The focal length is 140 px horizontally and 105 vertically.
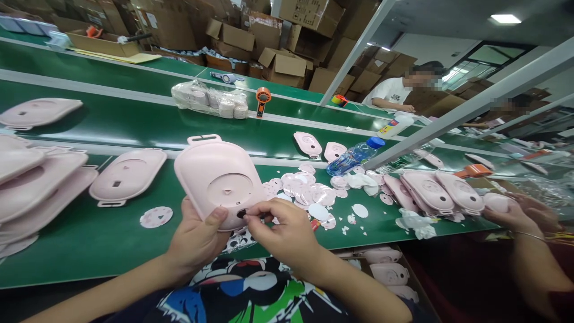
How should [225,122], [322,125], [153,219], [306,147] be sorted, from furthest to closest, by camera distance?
[322,125]
[225,122]
[306,147]
[153,219]

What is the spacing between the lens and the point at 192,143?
18.1 cm

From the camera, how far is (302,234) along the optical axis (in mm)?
169

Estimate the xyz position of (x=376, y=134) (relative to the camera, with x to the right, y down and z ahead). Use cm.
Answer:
(55.2, -22.4, 86.5)

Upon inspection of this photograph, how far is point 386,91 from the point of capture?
54.36 inches

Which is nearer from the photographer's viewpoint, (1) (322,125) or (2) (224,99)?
(2) (224,99)

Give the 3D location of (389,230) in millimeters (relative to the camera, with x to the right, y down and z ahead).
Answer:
(300, 265, 411)

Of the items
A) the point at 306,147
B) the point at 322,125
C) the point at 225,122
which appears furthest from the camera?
the point at 322,125

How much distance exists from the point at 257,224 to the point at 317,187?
28.5cm

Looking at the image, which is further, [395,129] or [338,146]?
[395,129]

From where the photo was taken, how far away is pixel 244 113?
1.922 ft

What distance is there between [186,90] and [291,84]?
4.762ft

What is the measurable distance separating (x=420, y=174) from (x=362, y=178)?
0.734ft

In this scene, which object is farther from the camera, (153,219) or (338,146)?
(338,146)

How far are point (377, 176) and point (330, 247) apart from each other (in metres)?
0.374

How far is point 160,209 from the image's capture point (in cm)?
30.3

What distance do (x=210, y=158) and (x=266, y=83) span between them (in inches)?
43.29

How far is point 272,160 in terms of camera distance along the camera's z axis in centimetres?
47.6

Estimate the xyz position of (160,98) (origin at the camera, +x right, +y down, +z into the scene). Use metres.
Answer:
(-0.535, -0.358, 0.597)

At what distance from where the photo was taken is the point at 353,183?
467mm

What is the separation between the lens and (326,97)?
0.929 metres

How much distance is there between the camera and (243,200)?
20.4 cm

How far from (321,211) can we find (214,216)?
29.8 centimetres
